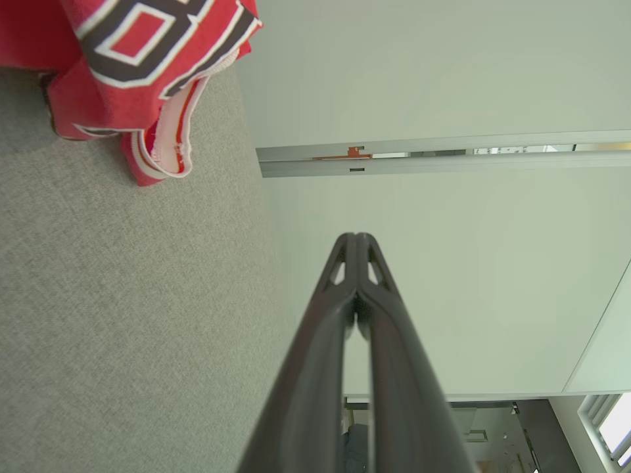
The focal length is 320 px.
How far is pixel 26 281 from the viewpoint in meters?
0.148

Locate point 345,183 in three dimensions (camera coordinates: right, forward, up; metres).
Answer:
(0.072, 0.755, 0.127)

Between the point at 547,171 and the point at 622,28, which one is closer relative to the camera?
the point at 622,28

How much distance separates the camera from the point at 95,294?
0.181 metres

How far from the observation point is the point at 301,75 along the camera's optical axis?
641 millimetres

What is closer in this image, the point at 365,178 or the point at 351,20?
the point at 351,20

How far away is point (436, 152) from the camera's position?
673 millimetres

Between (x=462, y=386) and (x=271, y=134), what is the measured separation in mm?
1045

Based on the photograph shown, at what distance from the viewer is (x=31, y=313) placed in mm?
150

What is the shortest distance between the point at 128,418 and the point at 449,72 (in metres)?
0.678

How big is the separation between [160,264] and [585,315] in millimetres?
1069

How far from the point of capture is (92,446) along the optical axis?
0.588ft

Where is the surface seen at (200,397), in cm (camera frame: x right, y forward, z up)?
(-9.3, 27.3, -13.2)

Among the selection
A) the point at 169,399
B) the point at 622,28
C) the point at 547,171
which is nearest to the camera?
the point at 169,399

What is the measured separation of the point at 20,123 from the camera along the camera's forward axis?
0.470ft

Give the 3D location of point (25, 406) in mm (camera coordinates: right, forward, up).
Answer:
(-127, 147, -75)

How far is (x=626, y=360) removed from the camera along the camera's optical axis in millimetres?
894

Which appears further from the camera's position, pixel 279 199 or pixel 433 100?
pixel 279 199

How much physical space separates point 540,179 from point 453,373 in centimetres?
72.5

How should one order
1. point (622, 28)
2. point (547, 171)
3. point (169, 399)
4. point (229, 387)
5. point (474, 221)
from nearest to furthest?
point (169, 399) → point (229, 387) → point (622, 28) → point (547, 171) → point (474, 221)

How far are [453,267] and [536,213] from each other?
0.237 meters

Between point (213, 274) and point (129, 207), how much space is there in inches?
4.31

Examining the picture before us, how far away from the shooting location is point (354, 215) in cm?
79.6
